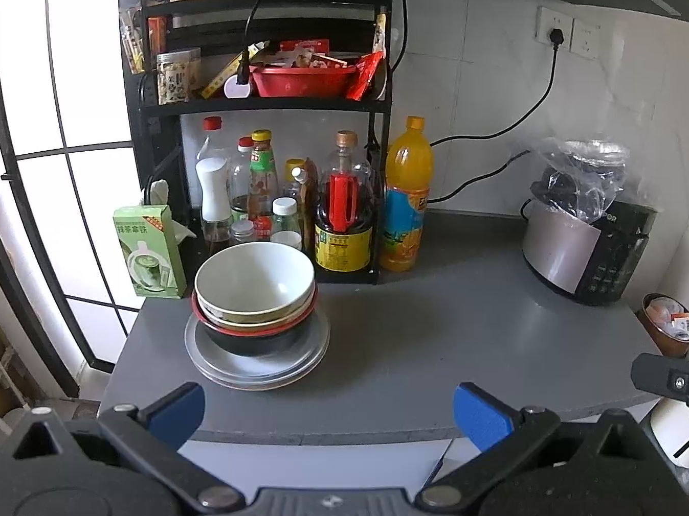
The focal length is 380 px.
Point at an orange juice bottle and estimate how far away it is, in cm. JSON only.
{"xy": [406, 193], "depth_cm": 63.1}
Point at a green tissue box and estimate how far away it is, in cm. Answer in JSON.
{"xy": [147, 250], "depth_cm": 58.2}
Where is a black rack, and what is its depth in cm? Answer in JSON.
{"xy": [262, 102], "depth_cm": 52.7}
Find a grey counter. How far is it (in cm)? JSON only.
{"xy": [437, 342], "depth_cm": 58.0}
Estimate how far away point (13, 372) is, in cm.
108.7
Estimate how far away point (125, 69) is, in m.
0.600
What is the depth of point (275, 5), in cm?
51.4
